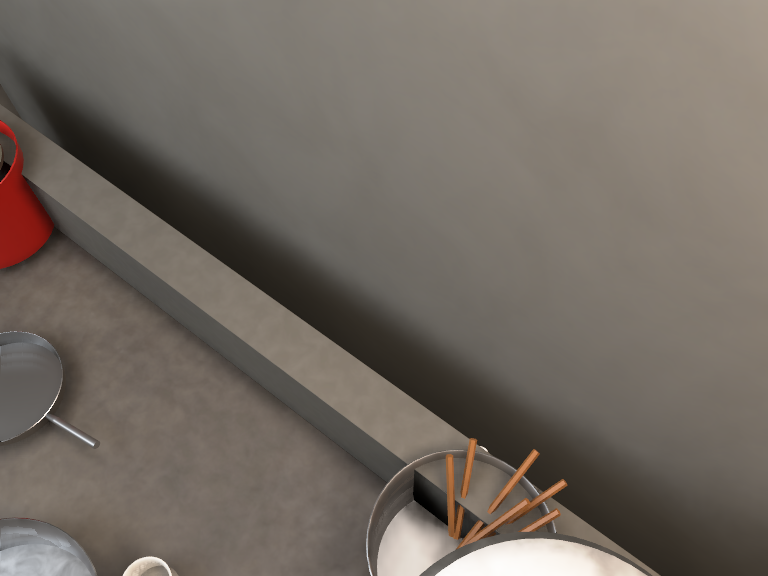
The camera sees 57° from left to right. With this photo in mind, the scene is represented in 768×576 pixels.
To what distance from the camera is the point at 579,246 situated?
4.011 ft

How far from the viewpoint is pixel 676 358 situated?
1.27 m

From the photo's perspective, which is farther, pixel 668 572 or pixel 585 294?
pixel 668 572

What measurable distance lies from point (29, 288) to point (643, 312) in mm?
1717

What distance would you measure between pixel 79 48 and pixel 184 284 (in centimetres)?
78.7

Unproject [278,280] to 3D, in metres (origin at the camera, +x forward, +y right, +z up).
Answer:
(2.337, -0.345, 0.025)

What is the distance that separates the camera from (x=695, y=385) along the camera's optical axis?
129.5 centimetres

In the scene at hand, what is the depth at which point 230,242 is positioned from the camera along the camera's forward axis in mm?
2371

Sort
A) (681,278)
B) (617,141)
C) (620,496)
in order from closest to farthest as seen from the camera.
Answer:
(617,141) < (681,278) < (620,496)

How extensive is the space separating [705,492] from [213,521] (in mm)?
1144

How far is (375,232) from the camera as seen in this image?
1.66 metres

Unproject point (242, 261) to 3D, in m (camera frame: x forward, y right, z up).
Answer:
(2.433, -0.482, 0.090)

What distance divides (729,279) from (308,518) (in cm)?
115.0

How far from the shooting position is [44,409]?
1.90m

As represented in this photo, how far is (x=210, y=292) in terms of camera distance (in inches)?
69.86

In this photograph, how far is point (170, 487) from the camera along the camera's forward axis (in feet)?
5.90

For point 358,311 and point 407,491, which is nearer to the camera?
point 407,491

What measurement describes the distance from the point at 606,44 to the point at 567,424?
1.07 meters

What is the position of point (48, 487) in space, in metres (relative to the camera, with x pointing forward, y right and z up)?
(1.799, -0.845, -0.503)

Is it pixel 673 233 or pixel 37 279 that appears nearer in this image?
pixel 673 233

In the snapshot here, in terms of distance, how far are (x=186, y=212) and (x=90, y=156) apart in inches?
21.77

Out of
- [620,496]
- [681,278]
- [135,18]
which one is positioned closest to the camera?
[681,278]

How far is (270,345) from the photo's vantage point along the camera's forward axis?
170.1 cm
